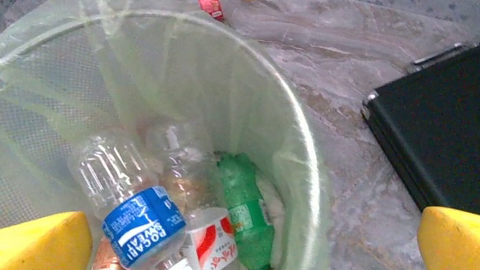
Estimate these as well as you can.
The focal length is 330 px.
**how far ahead of the gripper tips is the flat black box at <464, 120> along its axis
Use m. Answer in JSON.**
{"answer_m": 0.278}

**Hey, is the hand aimed at the bin at <305, 142> to within about 0.02 metres? Answer in JSON.**
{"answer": false}

**Compute the distance along the gripper's forward axis from the finger tips to the bin at <305, 142>. Use m. Answer in JSON.**
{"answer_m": 0.085}

